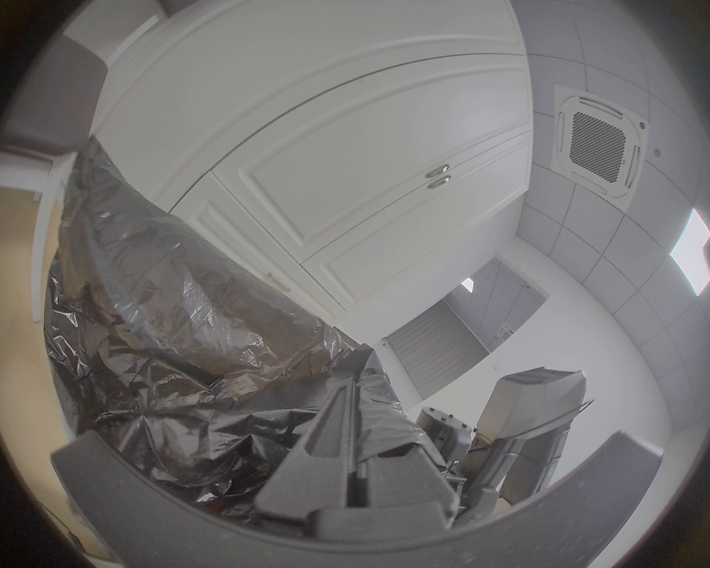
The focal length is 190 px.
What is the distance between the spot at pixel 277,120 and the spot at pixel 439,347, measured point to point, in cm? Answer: 681.8 centimetres.
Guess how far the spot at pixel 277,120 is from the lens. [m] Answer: 0.347 metres.
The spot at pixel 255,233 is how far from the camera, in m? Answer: 0.508 metres.
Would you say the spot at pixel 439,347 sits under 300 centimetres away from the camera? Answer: No.
